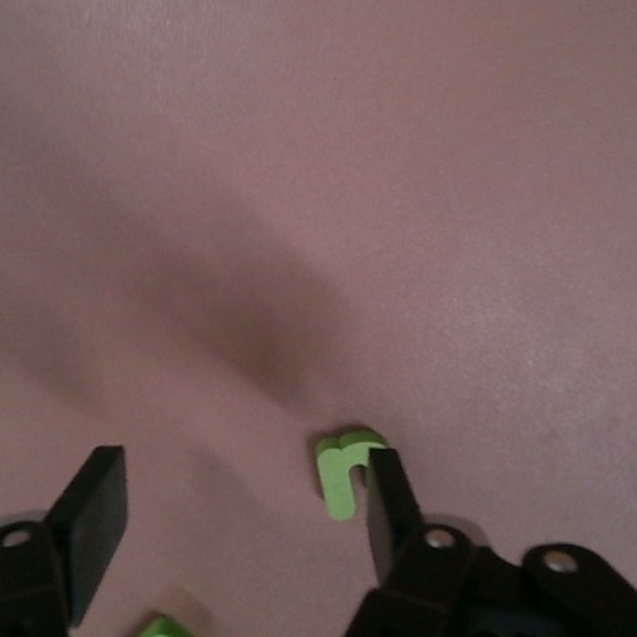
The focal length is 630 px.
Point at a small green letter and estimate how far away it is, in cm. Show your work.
Location: (341, 453)
Edge pixels: (325, 499), (360, 430)
Size in the image = sqrt((360 - 325)^2 + (499 - 430)^2) = 77 px
Actual size: about 2.3 cm
Depth = focal length * actual size / size in the image = 630 * 2.3 / 77 = 18.8 cm
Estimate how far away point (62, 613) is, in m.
0.087
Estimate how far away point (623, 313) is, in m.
0.189
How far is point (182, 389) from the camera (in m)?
0.193
